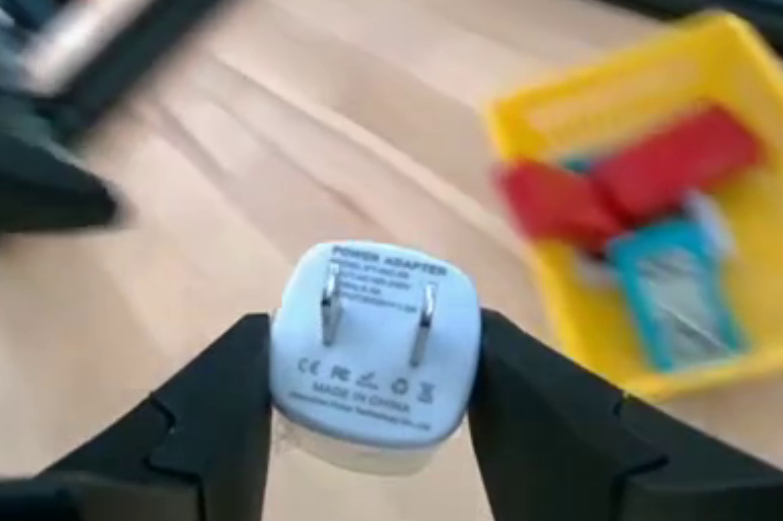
- the small plug adapter at (x=376, y=341) camera range: 10 cm
- breadth of the small plug adapter at (x=376, y=341): 3 cm
